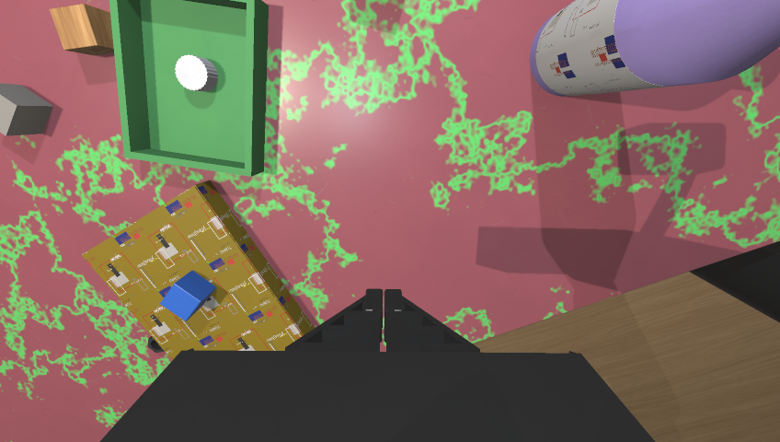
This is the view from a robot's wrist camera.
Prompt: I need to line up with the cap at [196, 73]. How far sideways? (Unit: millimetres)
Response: Probably 155 millimetres to the left.

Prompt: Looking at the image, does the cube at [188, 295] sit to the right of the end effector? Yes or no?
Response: no

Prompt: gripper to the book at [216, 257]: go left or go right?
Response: Left, as far as I can tell.

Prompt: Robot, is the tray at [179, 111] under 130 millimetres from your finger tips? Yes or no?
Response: no

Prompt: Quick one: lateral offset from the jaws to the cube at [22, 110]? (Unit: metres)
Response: 0.309 metres to the left to line up with the cube at [22, 110].

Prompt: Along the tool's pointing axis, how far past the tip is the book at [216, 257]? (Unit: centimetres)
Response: The book at [216, 257]: 16.2 centimetres.

